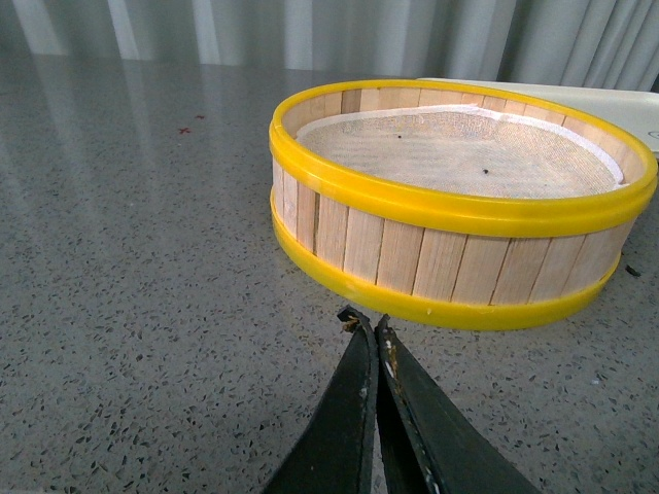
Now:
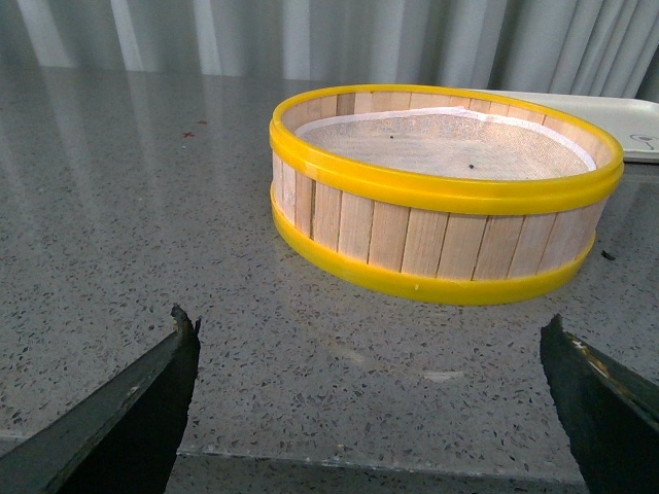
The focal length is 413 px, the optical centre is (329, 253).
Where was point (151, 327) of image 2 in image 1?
[139, 357]
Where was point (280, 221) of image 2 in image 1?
[281, 232]
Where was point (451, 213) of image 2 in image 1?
[470, 235]
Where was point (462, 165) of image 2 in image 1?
[476, 169]
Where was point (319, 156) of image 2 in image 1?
[324, 168]
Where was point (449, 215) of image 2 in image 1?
[467, 237]
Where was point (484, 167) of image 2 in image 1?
[499, 172]
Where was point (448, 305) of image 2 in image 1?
[463, 330]
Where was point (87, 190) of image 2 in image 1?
[75, 194]
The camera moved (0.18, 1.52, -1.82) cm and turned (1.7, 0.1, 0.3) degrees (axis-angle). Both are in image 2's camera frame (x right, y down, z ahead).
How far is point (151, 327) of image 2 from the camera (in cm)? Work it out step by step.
Same point in image 1: (139, 357)
Lens distortion: small
Corrected for the turn = (139, 357) rotated by (-1.7, -0.1, -0.3) degrees = (137, 371)
Shift in y = 371 - 327 = 44 px
Pixels from centre = 371 - 253 = 118 px
Depth = (focal length × move down - pixels from centre × move ahead) / shift = (413 × 1.52 - 118 × (-1.82)) / 44 = (627.76 - (-214.76)) / 44 = 842.52 / 44 = 19.1 cm
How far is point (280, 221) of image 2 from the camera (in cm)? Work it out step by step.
Same point in image 1: (281, 232)
Lens distortion: small
Corrected for the turn = (281, 232) rotated by (-1.7, -0.1, -0.3) degrees = (280, 245)
Shift in y = 245 - 221 = 24 px
Pixels from centre = 245 - 253 = -8 px
Depth = (focal length × move down - pixels from centre × move ahead) / shift = (413 × 1.52 - (-8) × (-1.82)) / 24 = (627.76 - 14.56) / 24 = 613.2 / 24 = 25.6 cm
